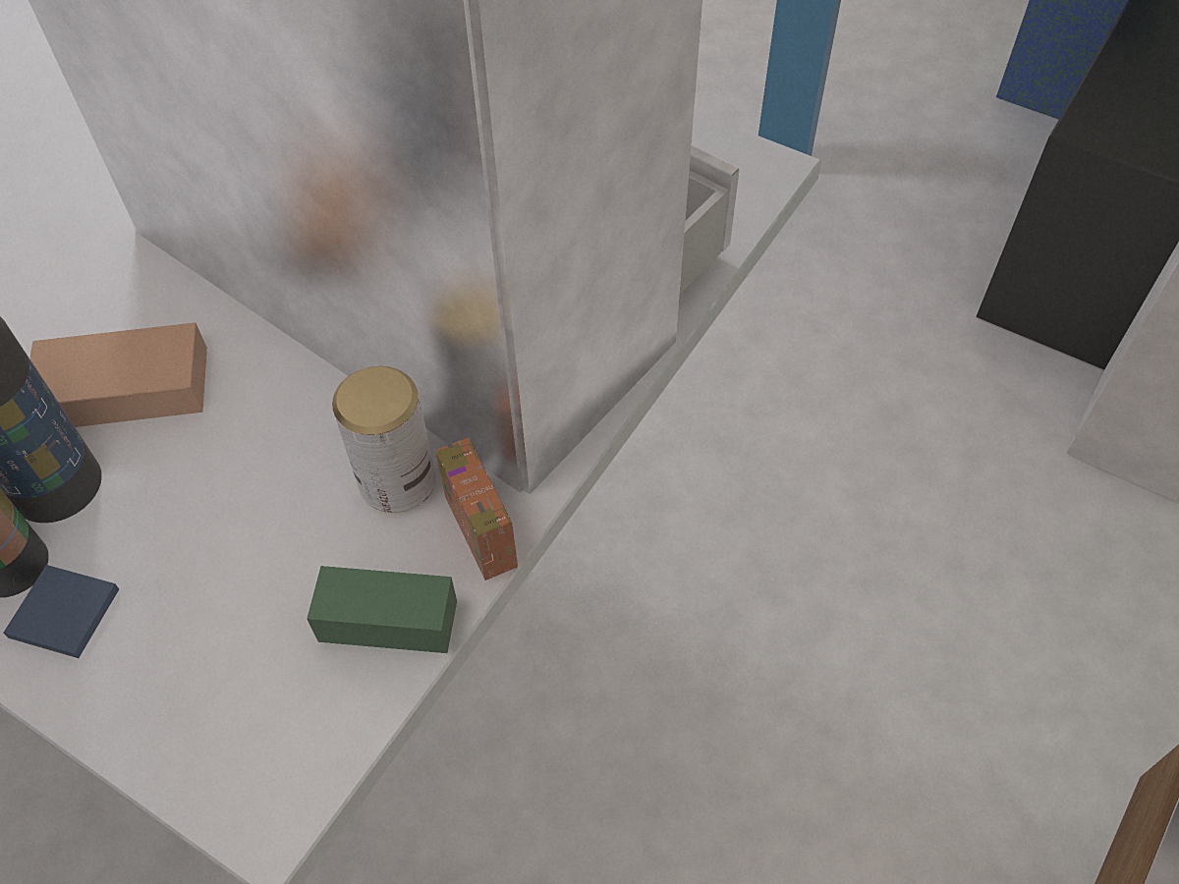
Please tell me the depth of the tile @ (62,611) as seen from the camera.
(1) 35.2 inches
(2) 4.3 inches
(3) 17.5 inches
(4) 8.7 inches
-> 1
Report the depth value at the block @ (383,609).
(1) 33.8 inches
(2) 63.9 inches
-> 1
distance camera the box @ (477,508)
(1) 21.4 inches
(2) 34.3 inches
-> 2
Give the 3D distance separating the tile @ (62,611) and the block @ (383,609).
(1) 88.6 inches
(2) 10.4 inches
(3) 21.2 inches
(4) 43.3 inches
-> 2
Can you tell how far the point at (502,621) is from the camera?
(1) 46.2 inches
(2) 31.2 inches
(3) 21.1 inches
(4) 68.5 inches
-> 4
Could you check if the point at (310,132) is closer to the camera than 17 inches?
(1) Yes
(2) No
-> 2
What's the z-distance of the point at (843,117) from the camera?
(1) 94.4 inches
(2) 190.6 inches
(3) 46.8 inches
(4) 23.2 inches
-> 1
